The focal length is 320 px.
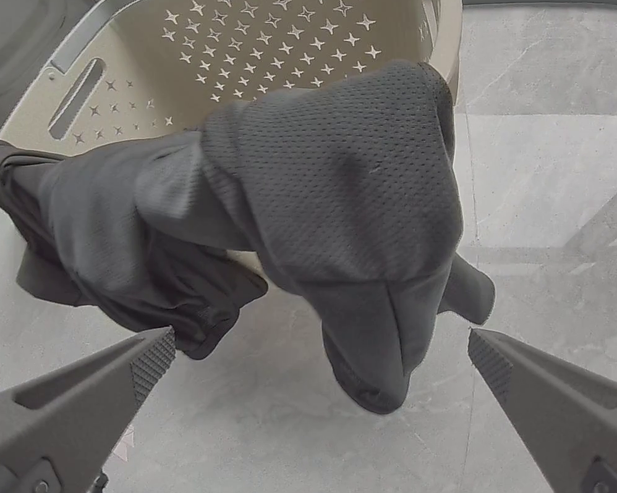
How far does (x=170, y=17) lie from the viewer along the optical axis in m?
0.295

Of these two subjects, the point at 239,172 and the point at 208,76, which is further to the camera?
the point at 208,76

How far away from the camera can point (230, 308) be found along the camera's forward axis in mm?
295

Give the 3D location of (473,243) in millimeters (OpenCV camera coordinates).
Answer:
(215, 3, 398)

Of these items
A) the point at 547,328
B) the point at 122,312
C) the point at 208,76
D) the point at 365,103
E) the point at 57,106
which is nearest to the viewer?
the point at 365,103

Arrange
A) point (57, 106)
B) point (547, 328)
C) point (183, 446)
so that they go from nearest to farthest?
point (57, 106), point (547, 328), point (183, 446)

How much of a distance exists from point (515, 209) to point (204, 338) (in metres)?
0.406

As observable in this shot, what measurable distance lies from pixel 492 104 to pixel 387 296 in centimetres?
50.1

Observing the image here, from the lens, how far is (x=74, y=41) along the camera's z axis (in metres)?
0.261

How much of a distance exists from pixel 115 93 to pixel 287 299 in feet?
1.158

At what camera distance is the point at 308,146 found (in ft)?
0.275

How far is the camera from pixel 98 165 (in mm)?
168

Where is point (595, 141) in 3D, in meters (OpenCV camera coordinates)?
(0.437, -0.134, 0.367)

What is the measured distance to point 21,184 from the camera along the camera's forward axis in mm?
185

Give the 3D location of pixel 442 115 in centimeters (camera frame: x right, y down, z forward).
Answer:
(3.8, -3.5, 7.9)

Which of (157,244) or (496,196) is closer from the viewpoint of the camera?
(157,244)

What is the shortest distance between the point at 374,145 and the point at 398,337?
0.082 metres

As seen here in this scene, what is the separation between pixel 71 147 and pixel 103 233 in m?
0.214

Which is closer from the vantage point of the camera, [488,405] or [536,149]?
[488,405]

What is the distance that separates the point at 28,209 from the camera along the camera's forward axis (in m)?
0.203

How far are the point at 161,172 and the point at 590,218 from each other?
494mm

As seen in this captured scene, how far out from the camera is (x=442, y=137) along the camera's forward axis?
80 mm

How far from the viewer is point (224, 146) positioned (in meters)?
0.097
